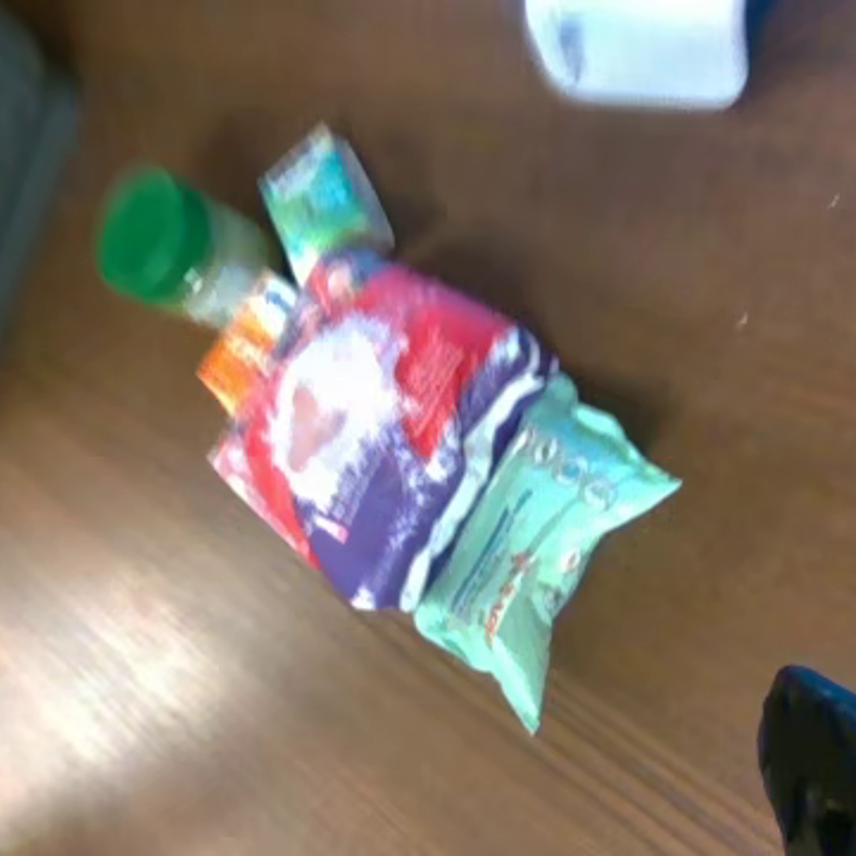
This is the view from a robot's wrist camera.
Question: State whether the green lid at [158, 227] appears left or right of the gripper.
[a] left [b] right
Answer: a

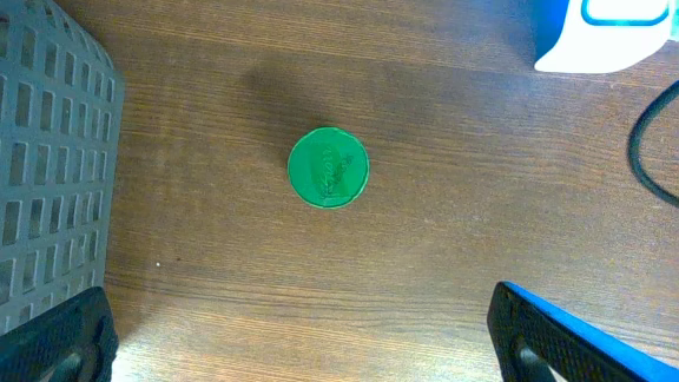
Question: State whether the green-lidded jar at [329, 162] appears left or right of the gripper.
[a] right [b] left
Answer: a

